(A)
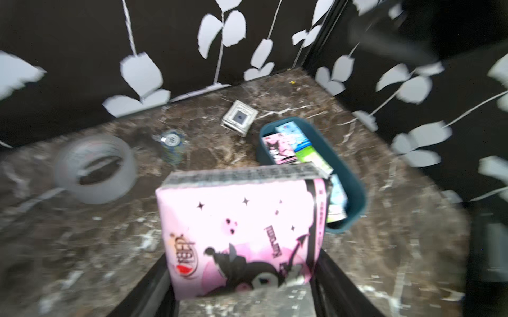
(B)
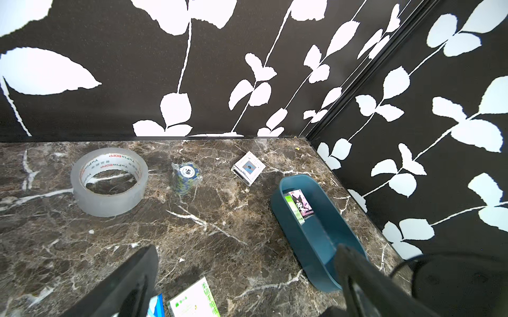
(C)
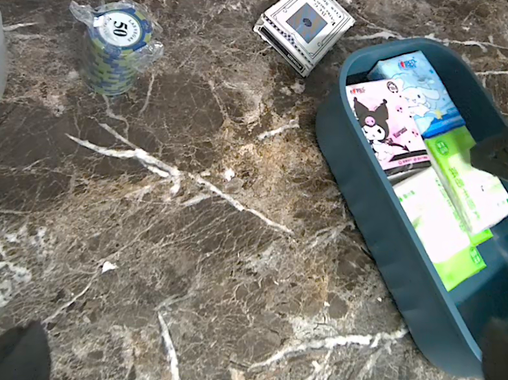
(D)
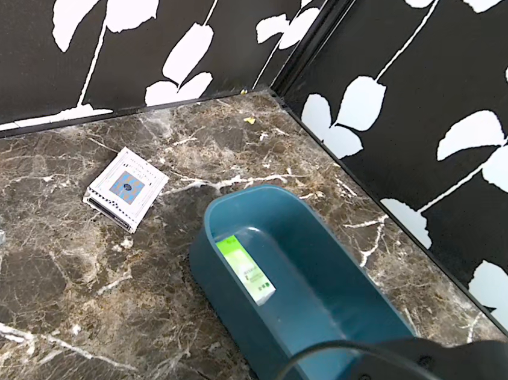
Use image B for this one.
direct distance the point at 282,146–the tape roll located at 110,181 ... 532 mm.
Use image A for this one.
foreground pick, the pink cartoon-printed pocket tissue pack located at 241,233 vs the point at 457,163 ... The pink cartoon-printed pocket tissue pack located at 241,233.
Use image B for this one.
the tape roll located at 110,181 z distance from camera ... 315 mm.
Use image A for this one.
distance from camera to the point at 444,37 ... 144 mm.
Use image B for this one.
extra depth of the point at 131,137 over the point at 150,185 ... 64 mm.
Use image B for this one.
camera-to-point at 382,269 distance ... 513 mm.
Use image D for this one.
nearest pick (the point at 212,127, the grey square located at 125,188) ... The grey square located at 125,188.
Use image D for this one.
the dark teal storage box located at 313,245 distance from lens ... 508 mm.
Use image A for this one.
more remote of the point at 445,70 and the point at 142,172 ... The point at 445,70.
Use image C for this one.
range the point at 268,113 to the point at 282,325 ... 153 mm.
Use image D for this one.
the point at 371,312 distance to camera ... 480 mm.
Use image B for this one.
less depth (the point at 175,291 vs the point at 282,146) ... The point at 175,291.
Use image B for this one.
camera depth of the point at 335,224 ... 471 mm.
